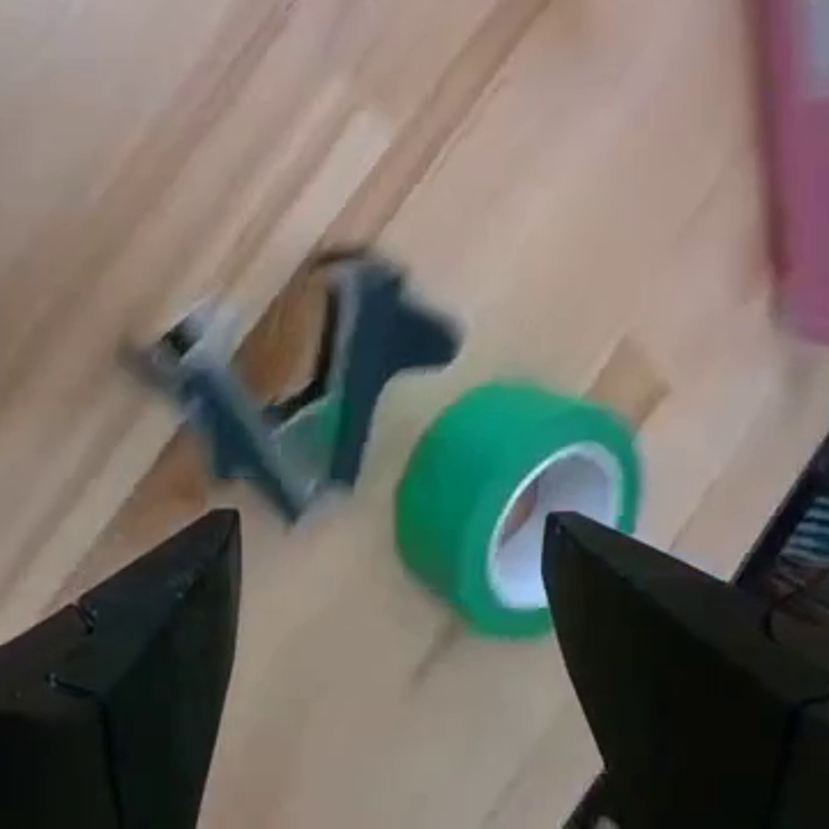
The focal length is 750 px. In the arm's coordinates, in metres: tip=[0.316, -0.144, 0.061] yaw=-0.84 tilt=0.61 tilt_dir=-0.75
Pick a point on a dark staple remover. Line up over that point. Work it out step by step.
Dark staple remover: pixel (305, 401)
Spot straight below the gripper: (258, 473)
Gap right in the picture ≈ 0.010 m
Gap up in the picture ≈ 0.013 m
Picture right, in the arm's axes = (cos(yaw), sin(yaw)) = (cos(-0.84), sin(-0.84)) = (0.667, -0.745)
Picture up, in the arm's axes = (-sin(yaw), cos(yaw)) = (0.745, 0.667)
Move = gap right · picture right + gap up · picture up = 0.010 · (0.667, -0.745) + 0.013 · (0.745, 0.667) = (0.016, 0.001) m
Target = tip + move = (0.316, -0.144) + (0.016, 0.001) = (0.332, -0.143) m
Length of the move = √(0.016² + 0.001²) = 0.016 m
Lined up to begin with (within 0.02 m)? 0.016 < 0.02, so yes
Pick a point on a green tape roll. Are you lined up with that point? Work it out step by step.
Green tape roll: pixel (516, 500)
Spot straight below the gripper: (258, 473)
Gap right in the picture ≈ 0.068 m
Gap up in the picture ≈ -0.020 m
Picture right, in the arm's axes = (cos(yaw), sin(yaw)) = (cos(-0.84), sin(-0.84)) = (0.667, -0.745)
Picture up, in the arm's axes = (-sin(yaw), cos(yaw)) = (0.745, 0.667)
Move = gap right · picture right + gap up · picture up = 0.068 · (0.667, -0.745) + (-0.020) · (0.745, 0.667) = (0.030, -0.064) m
Target = tip + move = (0.316, -0.144) + (0.030, -0.064) = (0.346, -0.208) m
Length of the move = √(0.030² + (-0.064)²) = 0.071 m
Lined up (within 0.02 m)? 0.071 ≥ 0.02, so no
